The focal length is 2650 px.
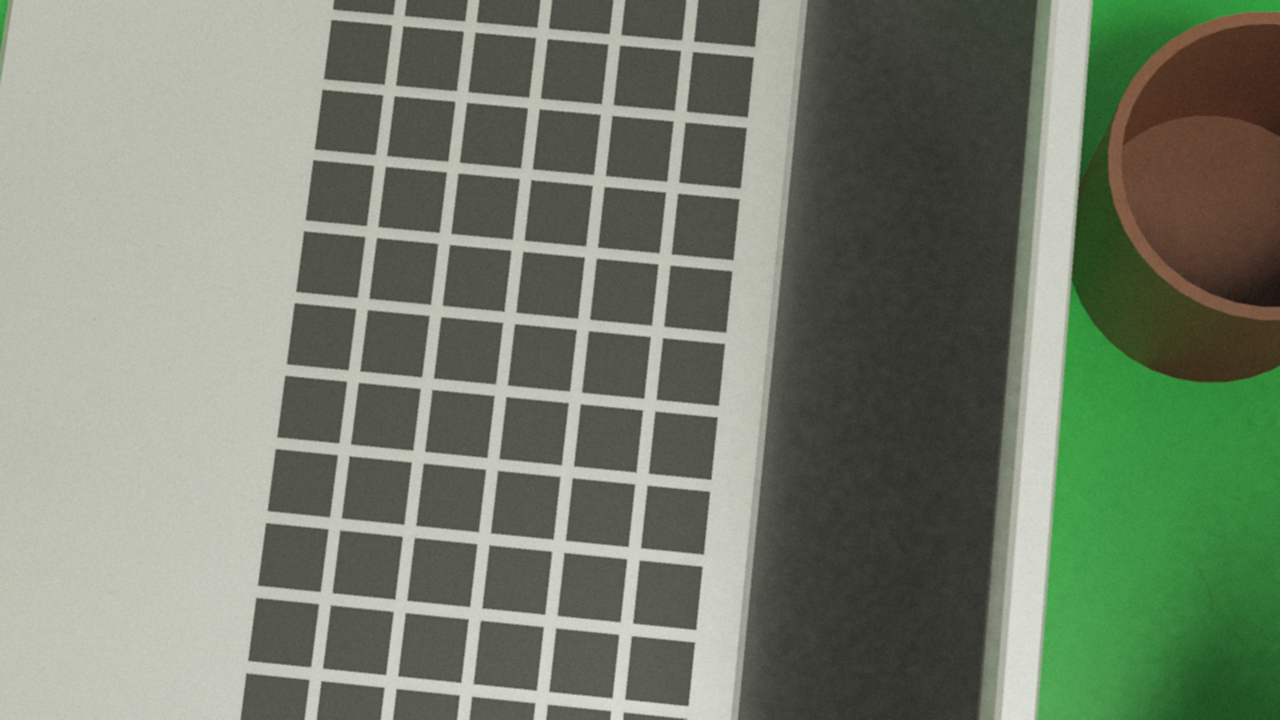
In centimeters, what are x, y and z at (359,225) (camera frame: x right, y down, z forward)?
(-7.2, -3.5, 68.4)

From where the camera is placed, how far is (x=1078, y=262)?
67.1cm

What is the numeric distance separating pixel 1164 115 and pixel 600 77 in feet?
0.477

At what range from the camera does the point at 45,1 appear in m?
0.699

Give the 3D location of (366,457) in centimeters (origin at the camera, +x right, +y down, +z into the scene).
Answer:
(-6.9, 2.5, 67.3)

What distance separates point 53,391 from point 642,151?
163 millimetres

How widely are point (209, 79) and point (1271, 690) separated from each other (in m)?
0.314

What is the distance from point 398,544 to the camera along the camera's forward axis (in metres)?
0.668

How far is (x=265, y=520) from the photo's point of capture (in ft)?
2.202

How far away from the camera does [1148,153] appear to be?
688 mm

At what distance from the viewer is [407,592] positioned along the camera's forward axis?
66.6 centimetres

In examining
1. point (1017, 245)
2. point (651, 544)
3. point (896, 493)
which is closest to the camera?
point (1017, 245)

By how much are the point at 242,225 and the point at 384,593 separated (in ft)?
0.338

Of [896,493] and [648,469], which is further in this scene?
[648,469]

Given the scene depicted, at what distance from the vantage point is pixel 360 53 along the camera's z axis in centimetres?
69.2

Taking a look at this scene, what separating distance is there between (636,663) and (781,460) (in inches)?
2.54

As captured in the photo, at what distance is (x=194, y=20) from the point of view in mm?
696

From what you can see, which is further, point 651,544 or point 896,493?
point 651,544

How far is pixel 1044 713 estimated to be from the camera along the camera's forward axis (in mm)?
667

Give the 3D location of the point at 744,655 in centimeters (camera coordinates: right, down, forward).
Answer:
(2.6, 7.3, 65.1)

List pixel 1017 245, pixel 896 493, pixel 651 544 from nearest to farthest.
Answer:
pixel 1017 245
pixel 896 493
pixel 651 544
